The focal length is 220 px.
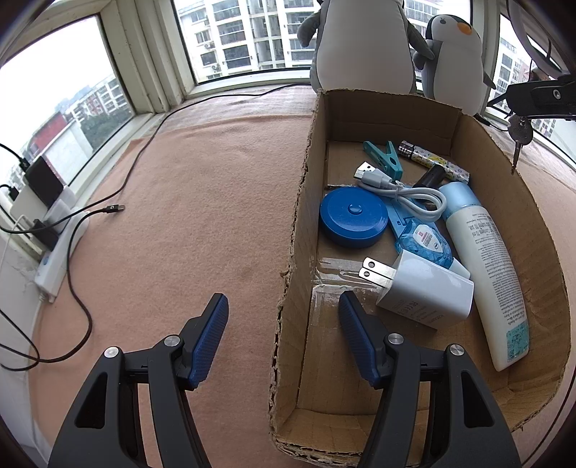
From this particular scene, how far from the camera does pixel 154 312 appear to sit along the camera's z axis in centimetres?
13.0

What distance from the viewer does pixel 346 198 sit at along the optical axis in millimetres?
140

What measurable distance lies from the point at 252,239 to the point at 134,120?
0.46 metres

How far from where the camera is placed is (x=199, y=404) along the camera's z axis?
96 millimetres

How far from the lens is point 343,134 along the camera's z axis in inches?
7.48

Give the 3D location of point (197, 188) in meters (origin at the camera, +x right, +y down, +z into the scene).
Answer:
(-0.085, -0.049, 0.201)

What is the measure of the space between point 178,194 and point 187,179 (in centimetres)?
2.4

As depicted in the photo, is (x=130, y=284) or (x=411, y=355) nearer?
(x=411, y=355)

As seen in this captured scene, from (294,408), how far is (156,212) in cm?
19.7

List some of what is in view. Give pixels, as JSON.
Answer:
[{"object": "key", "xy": [520, 138]}]

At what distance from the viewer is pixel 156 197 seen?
7.83 inches

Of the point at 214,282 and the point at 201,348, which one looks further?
the point at 214,282

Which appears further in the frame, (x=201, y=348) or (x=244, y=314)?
(x=244, y=314)

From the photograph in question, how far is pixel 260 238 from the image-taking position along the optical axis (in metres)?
0.17

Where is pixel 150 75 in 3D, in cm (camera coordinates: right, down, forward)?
(-28.9, -35.4, 30.8)

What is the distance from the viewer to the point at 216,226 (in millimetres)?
172

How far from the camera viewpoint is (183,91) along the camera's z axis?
373mm

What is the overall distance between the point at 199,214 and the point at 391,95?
200 mm
